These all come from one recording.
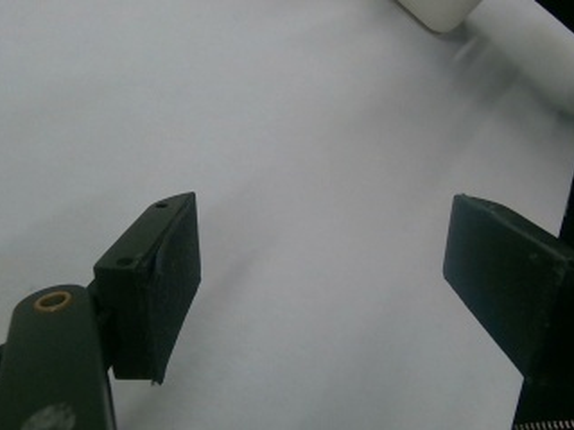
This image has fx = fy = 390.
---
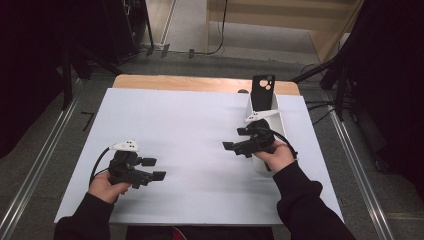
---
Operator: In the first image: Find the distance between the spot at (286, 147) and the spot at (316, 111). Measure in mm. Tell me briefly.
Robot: Straight-line distance, the spot at (286, 147) to the spot at (316, 111): 38mm.
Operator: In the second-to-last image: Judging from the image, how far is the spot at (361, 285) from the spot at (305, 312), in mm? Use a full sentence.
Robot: Measured point to point, the spot at (361, 285) and the spot at (305, 312) are 33mm apart.
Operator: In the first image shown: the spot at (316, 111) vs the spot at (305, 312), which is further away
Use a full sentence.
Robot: Of the spot at (316, 111) and the spot at (305, 312), the camera is farther from the spot at (316, 111).
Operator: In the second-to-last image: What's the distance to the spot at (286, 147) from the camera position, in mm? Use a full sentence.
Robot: The camera sees the spot at (286, 147) at a depth of 205mm.
